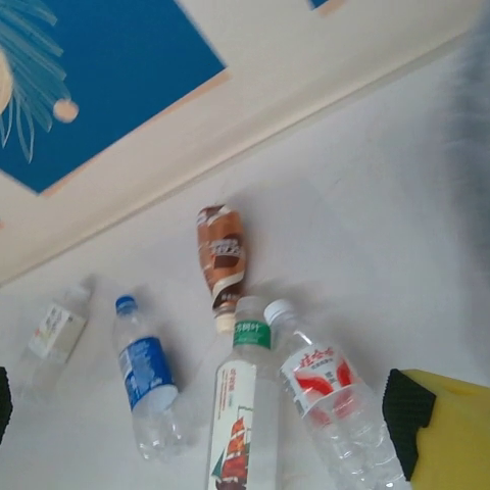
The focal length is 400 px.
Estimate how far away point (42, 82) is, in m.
0.550
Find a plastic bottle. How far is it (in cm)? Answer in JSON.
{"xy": [338, 407], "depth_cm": 32.0}
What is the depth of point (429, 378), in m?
0.084
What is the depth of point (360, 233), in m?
0.446
